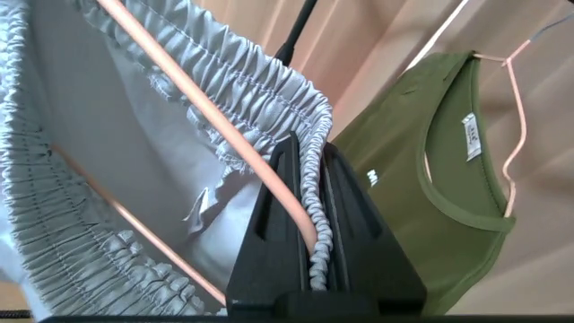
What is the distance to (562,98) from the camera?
0.385 metres

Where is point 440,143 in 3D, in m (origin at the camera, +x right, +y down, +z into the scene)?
(0.187, -0.023, 0.342)

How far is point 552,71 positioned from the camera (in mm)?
392

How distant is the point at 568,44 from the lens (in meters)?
0.376

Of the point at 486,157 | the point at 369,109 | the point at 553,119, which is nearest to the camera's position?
the point at 486,157

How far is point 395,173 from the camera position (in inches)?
15.27

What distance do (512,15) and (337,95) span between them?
36.5 centimetres

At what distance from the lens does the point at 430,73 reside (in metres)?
0.410

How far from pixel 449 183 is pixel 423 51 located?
279mm

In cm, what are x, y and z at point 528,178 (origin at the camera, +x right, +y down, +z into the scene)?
(38.0, 2.6, 43.9)

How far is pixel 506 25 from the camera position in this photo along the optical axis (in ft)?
1.343

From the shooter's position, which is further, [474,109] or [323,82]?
[323,82]

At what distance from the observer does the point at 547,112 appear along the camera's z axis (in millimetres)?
400

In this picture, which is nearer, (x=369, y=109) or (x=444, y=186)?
(x=444, y=186)

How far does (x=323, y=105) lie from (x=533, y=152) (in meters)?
0.454

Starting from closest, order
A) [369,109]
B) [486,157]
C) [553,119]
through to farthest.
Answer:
[486,157] → [553,119] → [369,109]

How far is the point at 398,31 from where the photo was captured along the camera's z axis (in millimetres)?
532

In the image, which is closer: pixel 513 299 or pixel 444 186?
pixel 444 186

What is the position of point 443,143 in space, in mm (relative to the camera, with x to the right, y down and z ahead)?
(189, -23, 339)

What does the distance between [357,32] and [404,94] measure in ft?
0.737

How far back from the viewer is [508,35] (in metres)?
0.413

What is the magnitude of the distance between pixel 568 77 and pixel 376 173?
0.281 m

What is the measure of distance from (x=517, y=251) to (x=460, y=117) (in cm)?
34.4
